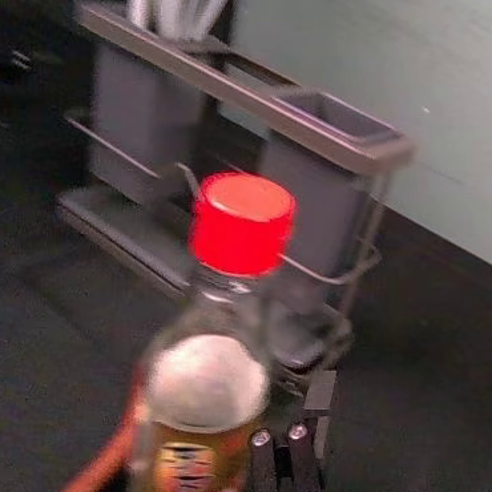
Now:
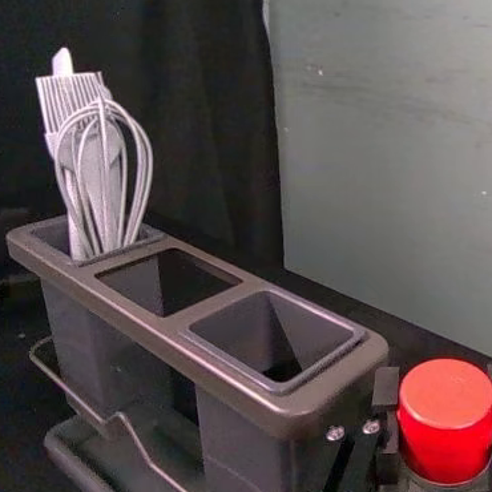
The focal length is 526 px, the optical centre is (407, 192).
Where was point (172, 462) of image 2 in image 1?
[175, 238]
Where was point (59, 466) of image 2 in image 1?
[75, 222]
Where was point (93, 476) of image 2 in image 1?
[116, 230]
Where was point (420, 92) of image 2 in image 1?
[389, 6]
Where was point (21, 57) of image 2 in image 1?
out of view
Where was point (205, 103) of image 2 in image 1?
out of view
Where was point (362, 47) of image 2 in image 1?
out of view
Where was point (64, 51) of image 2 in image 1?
out of view
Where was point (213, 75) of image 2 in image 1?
out of view
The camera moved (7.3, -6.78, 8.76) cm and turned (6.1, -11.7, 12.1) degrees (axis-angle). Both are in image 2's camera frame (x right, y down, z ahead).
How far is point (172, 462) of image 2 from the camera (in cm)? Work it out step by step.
In image 1: (175, 238)
Lens distortion: small
Without the rotation = (175, 238) rotated by (-6.1, 11.7, -12.1) degrees = (310, 325)
Shift in x = 310 - 172 = 138 px
Pixels from centre = 310 - 407 = -97 px
Depth = (focal length · move right - pixels from centre · move ahead) / shift = (526 · 7.3 - (-97) · 8.76) / 138 = (3839.8 - (-849.72)) / 138 = 4689.52 / 138 = 34.0 cm
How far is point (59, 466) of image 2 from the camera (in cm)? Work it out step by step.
In image 1: (75, 222)
Lens distortion: small
Without the rotation = (75, 222) rotated by (-6.1, 11.7, -12.1) degrees = (223, 326)
Shift in x = 223 - 59 = 164 px
Pixels from centre = 223 - 407 = -184 px
Depth = (focal length · move right - pixels from centre · move ahead) / shift = (526 · 7.3 - (-184) · 8.76) / 164 = (3839.8 - (-1611.84)) / 164 = 5451.64 / 164 = 33.2 cm
